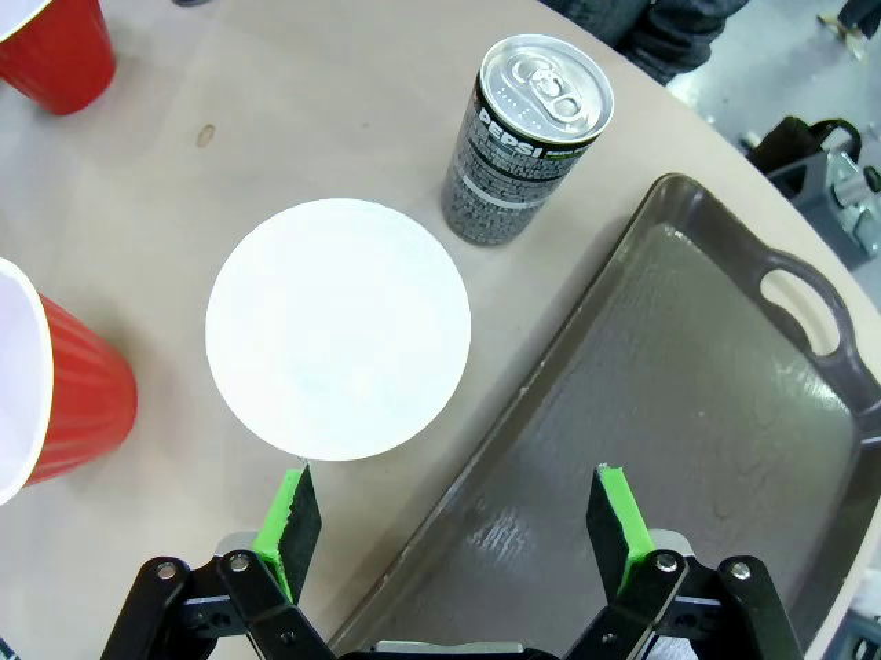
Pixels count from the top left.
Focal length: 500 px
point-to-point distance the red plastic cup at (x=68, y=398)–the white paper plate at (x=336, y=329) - 11.6 cm
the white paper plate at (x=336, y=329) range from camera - 21.2 cm
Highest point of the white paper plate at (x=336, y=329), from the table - 5.1 cm
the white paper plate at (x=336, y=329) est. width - 11.3 cm
